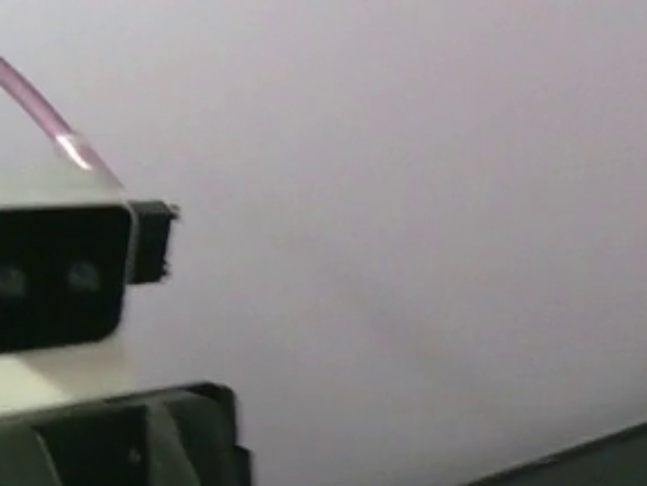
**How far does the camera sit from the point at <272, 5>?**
27.7 in

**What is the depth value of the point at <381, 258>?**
31.3 in

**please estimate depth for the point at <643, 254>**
35.0 in

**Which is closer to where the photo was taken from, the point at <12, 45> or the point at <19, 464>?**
the point at <19, 464>

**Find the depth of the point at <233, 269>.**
29.8 in

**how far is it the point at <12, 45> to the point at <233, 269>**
8.8 in

